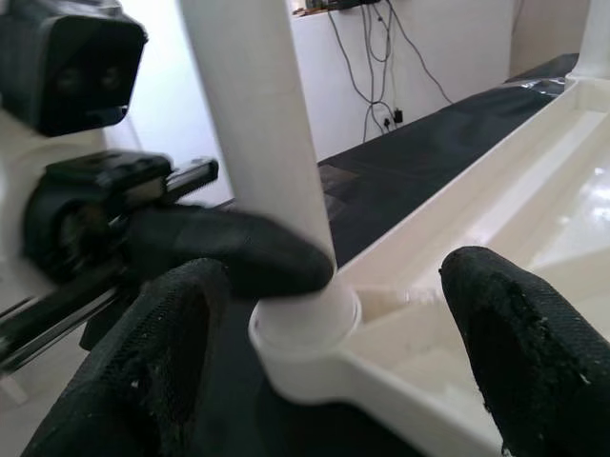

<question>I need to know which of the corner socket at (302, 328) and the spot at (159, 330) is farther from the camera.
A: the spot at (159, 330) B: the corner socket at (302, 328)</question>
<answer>B</answer>
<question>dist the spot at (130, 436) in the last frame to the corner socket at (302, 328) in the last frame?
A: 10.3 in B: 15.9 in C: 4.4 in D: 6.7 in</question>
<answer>C</answer>
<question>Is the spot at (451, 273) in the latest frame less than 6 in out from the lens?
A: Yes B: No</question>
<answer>A</answer>
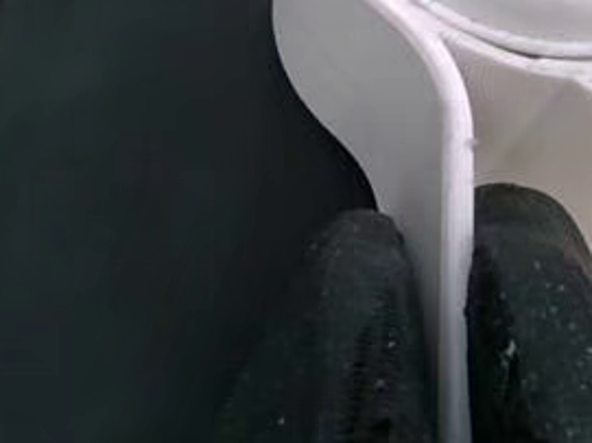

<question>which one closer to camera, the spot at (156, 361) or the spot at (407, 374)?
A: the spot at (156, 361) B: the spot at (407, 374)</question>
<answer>B</answer>
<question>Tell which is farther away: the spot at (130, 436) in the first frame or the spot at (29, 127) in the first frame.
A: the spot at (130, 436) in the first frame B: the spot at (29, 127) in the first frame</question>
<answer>B</answer>
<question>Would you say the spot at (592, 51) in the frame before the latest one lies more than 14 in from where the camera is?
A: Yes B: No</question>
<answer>A</answer>
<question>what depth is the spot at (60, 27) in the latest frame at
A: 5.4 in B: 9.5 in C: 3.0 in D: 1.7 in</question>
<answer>A</answer>
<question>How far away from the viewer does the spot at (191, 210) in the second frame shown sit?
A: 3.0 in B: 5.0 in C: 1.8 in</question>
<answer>B</answer>
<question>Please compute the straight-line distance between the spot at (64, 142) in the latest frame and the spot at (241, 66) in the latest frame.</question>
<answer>1.1 in</answer>
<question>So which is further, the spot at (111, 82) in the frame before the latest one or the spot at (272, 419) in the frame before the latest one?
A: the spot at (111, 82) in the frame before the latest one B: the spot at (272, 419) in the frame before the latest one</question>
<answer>B</answer>
